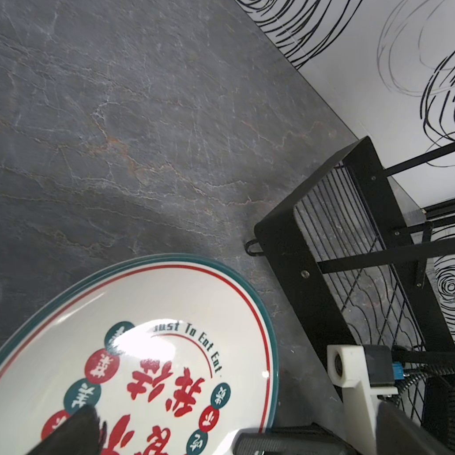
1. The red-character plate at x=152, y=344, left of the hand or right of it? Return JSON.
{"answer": "left"}
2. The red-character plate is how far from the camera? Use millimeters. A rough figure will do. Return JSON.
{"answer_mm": 185}
